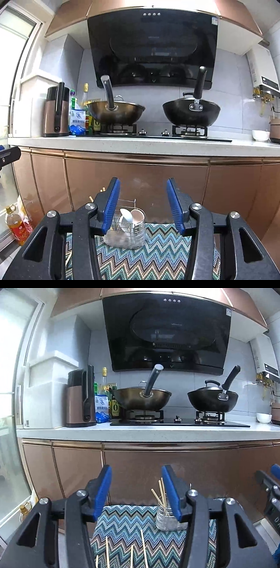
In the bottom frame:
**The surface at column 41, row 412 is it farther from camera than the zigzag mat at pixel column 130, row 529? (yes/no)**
Yes

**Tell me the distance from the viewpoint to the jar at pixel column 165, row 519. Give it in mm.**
About 344 mm

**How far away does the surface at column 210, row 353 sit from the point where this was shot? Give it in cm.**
About 77.1 cm

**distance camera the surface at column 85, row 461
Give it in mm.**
About 498 mm

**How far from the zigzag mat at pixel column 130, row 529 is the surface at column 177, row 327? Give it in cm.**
About 102.4 cm

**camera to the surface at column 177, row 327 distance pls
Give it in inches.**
About 23.5 in

